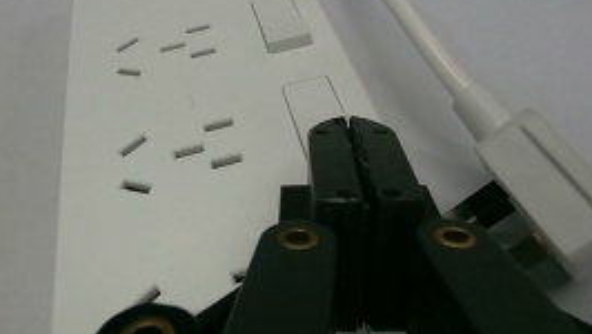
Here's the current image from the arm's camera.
**What is the distance between the camera and the spot at pixel (41, 223)? Answer in meters. Round it.**
~0.15 m.

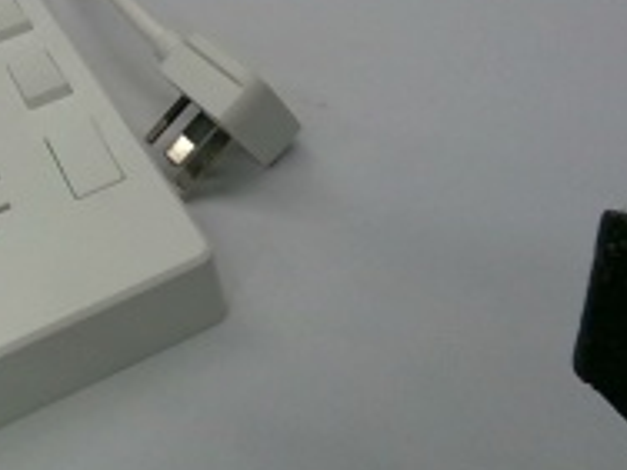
**What is the distance between the camera and the plug at (225, 118)? Answer in meters. Round it.**
~0.19 m.

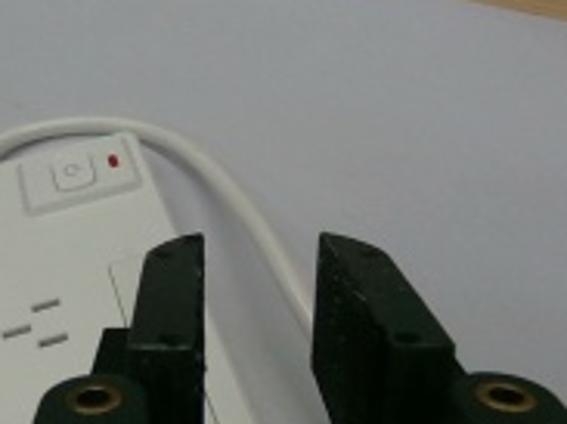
**What is the distance between the camera and the spot at pixel (317, 82)? Answer in meters. Round it.**
~0.30 m.

